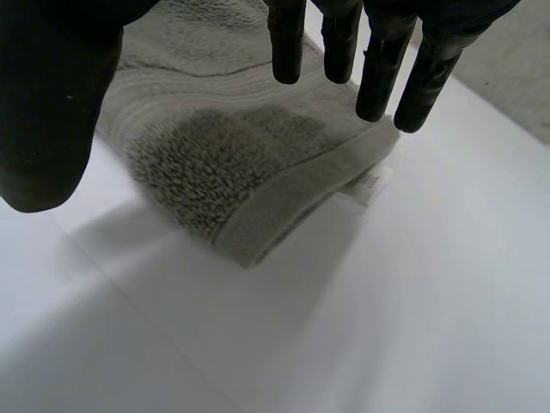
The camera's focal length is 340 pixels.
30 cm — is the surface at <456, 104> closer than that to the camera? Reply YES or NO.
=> NO.
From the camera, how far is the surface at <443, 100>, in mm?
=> 437 mm.
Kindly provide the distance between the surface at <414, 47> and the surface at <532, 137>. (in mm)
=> 213 mm.
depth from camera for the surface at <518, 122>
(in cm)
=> 49.1 cm.
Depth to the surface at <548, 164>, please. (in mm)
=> 447 mm.
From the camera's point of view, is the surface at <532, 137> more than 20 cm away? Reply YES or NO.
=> YES.
